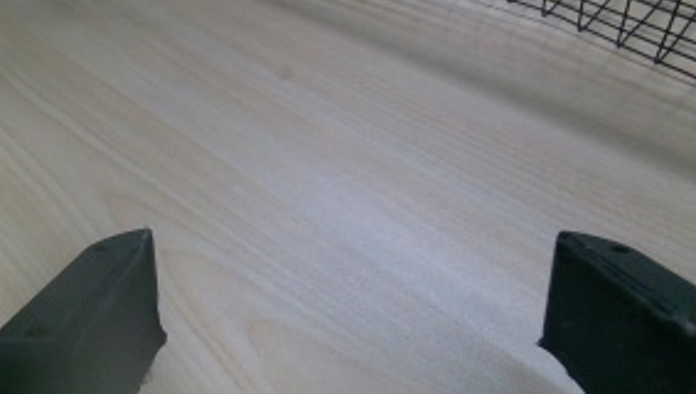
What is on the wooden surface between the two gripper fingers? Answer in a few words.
Nothing, it's empty there
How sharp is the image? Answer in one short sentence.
The image is soft and slightly blurry.
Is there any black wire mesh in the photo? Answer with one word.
Yes
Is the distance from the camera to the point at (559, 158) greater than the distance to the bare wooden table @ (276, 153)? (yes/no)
no
